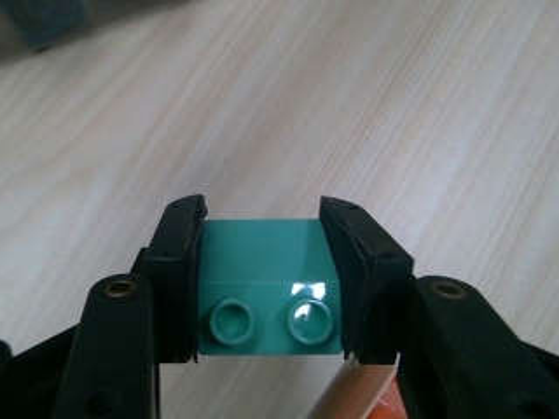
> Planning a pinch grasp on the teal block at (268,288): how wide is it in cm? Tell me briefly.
Somewhere near 3.1 cm.
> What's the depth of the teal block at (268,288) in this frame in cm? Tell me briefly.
Close to 8.5 cm.
